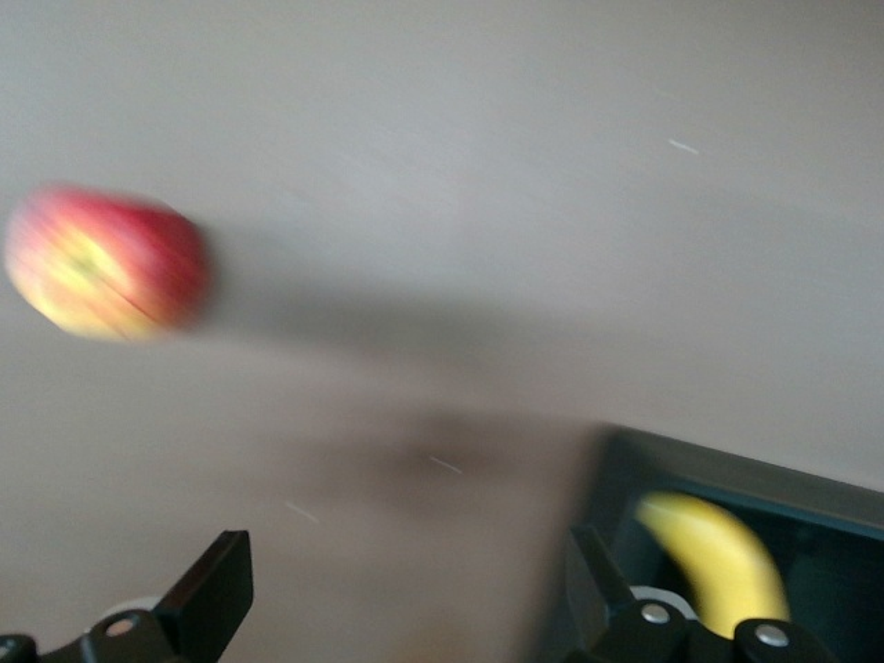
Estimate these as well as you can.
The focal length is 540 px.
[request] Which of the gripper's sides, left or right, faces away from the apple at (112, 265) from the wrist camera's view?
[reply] right
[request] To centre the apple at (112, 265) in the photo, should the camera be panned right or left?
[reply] left
